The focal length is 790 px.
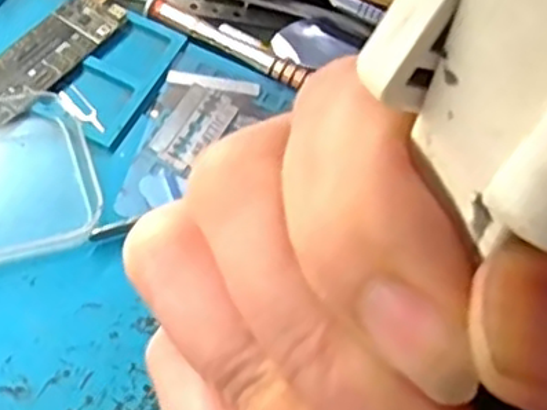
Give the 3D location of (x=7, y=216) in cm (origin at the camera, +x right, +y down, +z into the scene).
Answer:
(-9.8, 0.5, 28.2)

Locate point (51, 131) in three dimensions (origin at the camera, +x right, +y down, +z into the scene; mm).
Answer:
(-88, -29, 303)

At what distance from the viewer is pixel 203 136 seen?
1.055ft

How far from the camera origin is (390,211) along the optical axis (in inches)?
3.79

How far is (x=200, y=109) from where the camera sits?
32.7cm

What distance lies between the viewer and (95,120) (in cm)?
31.6

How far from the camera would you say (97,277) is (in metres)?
0.279

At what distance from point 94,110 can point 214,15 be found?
3.09 inches

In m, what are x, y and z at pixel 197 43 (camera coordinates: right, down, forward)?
(-0.033, -0.071, 0.343)

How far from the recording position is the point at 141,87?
0.324 metres

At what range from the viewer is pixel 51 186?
0.292m

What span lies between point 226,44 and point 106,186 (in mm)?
88

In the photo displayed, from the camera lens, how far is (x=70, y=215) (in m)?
0.287

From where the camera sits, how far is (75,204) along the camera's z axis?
28.9cm
